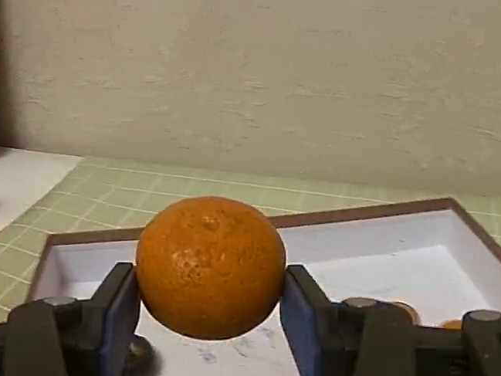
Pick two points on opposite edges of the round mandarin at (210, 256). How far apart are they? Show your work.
Real size ~ 3.8 cm
Opposite edges: (197, 339), (221, 197)
Size in the image = sqrt((221 - 197)**2 + (339 - 197)**2) = 144 px
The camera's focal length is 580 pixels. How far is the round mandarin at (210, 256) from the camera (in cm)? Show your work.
Depth = focal length * real size / size in the image = 580 * 3.8 / 144 = 15.3 cm
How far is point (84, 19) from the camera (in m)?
0.644
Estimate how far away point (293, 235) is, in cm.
44.5
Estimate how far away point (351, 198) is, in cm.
54.6
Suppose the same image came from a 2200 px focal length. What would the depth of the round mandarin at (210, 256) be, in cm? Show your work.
Depth = focal length * real size / size in the image = 2200 * 3.8 / 144 = 58.1 cm
